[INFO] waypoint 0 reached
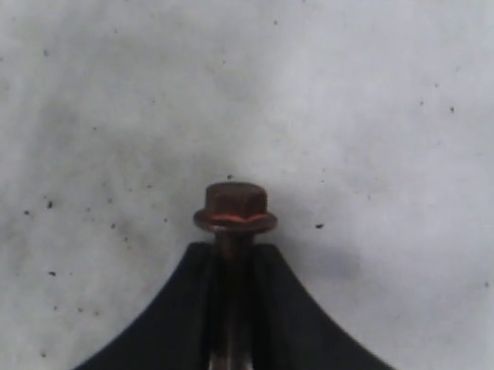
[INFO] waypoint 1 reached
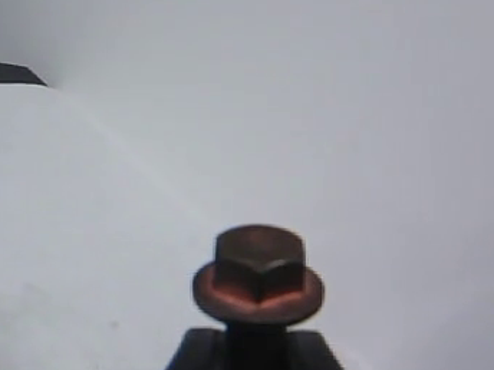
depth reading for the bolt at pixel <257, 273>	4.1in
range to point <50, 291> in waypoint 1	21.5in
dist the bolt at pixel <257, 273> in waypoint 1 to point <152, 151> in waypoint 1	30.7in
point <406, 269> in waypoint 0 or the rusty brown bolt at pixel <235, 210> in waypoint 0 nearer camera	the rusty brown bolt at pixel <235, 210> in waypoint 0
